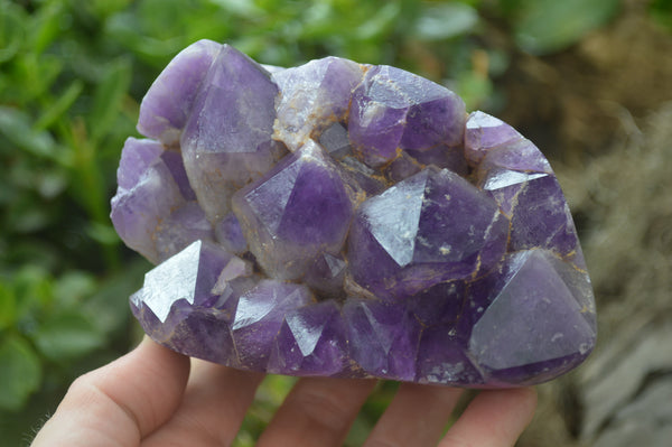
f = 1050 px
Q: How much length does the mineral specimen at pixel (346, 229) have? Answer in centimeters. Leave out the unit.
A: 13.2
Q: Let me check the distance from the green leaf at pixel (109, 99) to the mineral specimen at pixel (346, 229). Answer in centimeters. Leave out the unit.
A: 13.8
